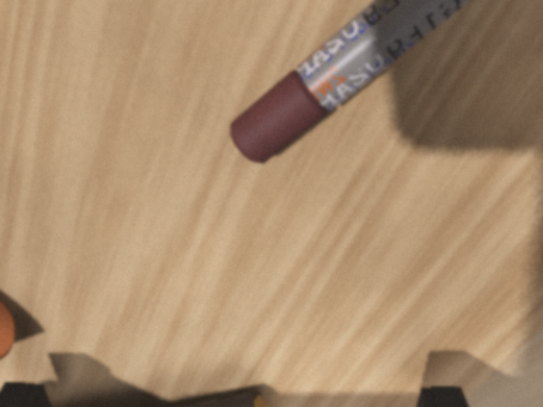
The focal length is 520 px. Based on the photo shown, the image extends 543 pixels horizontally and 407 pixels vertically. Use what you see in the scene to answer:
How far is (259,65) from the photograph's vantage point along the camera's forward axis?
8.2 cm

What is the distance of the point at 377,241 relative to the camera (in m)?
0.100

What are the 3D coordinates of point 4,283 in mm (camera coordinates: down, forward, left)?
(16, 105, 54)

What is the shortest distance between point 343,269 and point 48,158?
5.8 cm

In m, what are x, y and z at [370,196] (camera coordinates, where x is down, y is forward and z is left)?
(-0.001, 0.095, -0.018)

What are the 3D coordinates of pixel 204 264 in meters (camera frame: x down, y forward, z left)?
(0.012, 0.103, 0.013)

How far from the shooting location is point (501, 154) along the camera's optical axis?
9.0cm

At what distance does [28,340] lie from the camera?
0.114 meters

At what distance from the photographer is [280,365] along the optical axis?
0.120 m

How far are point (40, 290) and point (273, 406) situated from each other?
0.062 m

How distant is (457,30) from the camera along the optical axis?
7.9cm

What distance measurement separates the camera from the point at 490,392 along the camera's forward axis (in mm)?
127

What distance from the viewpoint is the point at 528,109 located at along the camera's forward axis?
0.086 m

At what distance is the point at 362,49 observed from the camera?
72 mm
